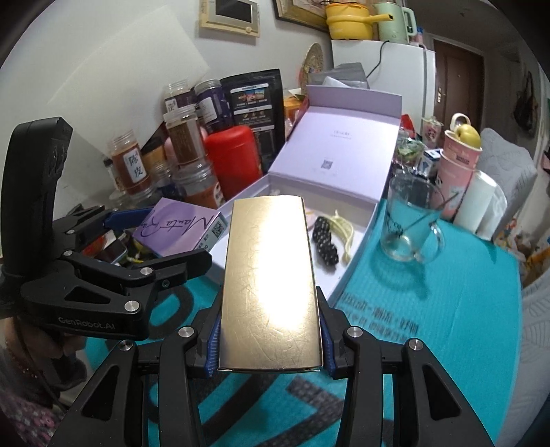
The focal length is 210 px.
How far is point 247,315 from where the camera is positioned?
0.306 ft

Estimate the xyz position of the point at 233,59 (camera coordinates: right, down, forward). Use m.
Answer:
(-0.116, -0.541, 0.480)

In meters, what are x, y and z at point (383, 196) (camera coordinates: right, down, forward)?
(0.230, -0.078, 0.385)

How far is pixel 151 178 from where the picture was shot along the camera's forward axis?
0.358 m

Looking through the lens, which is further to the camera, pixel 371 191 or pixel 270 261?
pixel 371 191

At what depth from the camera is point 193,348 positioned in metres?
0.071

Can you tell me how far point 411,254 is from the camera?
0.869 feet

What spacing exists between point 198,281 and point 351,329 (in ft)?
0.891

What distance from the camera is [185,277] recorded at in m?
0.114

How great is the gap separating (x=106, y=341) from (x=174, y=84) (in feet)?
1.583

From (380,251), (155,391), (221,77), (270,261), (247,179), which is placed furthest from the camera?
(221,77)

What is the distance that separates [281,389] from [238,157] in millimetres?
371

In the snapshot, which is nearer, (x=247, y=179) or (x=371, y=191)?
(x=371, y=191)

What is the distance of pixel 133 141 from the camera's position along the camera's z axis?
0.295 meters

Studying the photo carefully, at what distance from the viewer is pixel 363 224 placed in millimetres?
341

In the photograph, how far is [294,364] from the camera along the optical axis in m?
0.078

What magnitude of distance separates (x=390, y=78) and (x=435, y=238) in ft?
2.731

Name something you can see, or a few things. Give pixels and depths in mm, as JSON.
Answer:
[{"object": "black beaded clip", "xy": [325, 240], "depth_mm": 300}, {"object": "gold box", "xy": [271, 282], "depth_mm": 102}, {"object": "yellow clip", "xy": [343, 230], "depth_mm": 319}]
